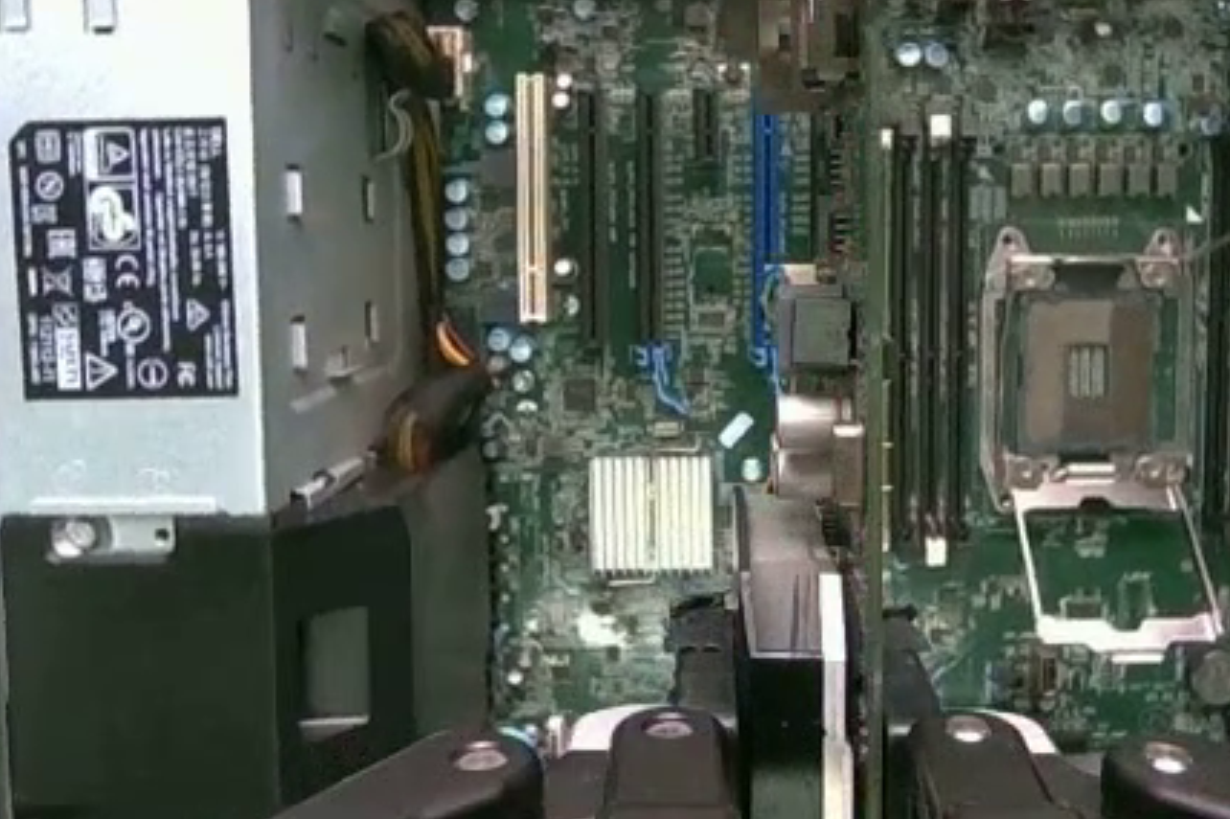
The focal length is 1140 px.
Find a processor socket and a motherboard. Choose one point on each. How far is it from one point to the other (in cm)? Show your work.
Processor socket: at (1087, 334), depth ≈ 40.7 cm
Motherboard: at (1030, 257), depth ≈ 40.3 cm
Offset in the image plane ≈ 3.5 cm
Depth offset = 40.7 - 40.3 = 0.4 cm
Distance = √(offset in the image plane² + depth offset²) = √(3.5² + 0.4²) = 3.5 cm
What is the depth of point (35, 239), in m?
0.258
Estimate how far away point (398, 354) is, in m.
0.375
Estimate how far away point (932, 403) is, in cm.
40.8
